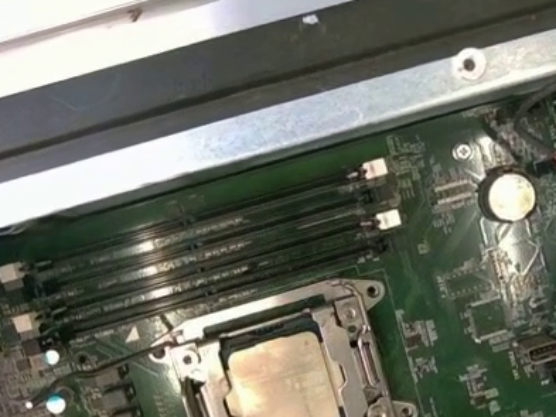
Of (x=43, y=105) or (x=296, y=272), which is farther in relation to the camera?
(x=296, y=272)

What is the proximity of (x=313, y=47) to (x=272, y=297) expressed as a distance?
0.542 ft

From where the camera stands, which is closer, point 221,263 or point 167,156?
point 167,156

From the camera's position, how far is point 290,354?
0.232 meters

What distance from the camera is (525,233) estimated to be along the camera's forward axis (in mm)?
236

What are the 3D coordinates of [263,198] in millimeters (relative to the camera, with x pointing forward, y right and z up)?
(238, -6, 4)

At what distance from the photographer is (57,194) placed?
0.294 ft

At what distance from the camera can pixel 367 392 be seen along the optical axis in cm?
23.6

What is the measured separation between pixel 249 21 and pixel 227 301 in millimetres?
131

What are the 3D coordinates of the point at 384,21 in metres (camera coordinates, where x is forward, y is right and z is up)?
(0.086, 0.016, 0.029)

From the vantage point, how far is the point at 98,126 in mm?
88

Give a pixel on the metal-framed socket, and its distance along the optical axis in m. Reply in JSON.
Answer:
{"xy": [283, 382], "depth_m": 0.233}

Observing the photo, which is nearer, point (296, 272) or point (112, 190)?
point (112, 190)

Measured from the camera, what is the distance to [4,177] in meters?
0.090

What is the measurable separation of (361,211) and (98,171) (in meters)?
0.160

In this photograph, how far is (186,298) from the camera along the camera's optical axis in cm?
24.1

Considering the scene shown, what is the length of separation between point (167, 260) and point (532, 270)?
158 millimetres

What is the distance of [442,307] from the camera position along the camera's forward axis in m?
0.238
